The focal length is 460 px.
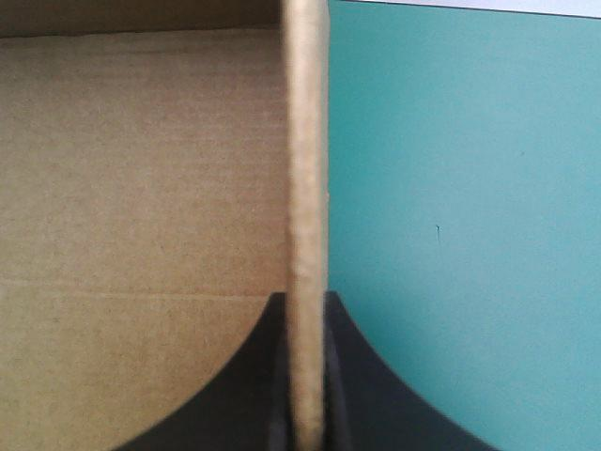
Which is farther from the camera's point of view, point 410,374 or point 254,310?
point 410,374

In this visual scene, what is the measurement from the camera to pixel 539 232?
340 millimetres

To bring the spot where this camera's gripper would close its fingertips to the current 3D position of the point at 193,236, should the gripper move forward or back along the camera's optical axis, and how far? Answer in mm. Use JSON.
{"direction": "forward", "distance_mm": 48}

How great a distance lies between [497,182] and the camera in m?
0.362

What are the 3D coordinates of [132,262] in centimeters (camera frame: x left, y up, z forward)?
(6.1, -2.2, 17.1)

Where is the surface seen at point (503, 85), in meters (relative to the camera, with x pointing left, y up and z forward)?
(-0.171, 0.099, 0.392)

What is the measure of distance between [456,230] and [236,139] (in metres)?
0.241

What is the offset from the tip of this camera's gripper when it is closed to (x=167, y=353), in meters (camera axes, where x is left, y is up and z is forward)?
(0.049, -0.022, 0.047)

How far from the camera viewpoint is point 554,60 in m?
0.388

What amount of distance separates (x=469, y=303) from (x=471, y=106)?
166mm

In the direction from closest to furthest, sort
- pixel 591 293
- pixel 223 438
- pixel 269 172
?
1. pixel 223 438
2. pixel 269 172
3. pixel 591 293

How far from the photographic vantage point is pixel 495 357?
317 mm

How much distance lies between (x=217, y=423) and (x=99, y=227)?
0.124m

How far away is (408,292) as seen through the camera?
13.73 inches

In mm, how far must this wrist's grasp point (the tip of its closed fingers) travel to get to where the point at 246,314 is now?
53

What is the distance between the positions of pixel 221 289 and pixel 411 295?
21.3 centimetres

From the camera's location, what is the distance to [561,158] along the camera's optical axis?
1.166ft

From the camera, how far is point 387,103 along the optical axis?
1.368 feet

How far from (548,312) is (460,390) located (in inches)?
3.15

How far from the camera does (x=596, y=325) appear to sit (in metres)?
0.307

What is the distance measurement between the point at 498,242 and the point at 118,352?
10.87 inches

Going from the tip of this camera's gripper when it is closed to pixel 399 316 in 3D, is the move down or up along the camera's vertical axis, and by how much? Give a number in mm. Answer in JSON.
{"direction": "down", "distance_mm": 51}

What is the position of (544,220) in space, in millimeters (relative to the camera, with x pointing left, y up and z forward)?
(-179, -12, 342)

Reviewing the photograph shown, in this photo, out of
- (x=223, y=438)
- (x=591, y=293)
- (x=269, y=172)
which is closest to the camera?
(x=223, y=438)

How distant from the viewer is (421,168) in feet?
1.259

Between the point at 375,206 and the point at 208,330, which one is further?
the point at 375,206
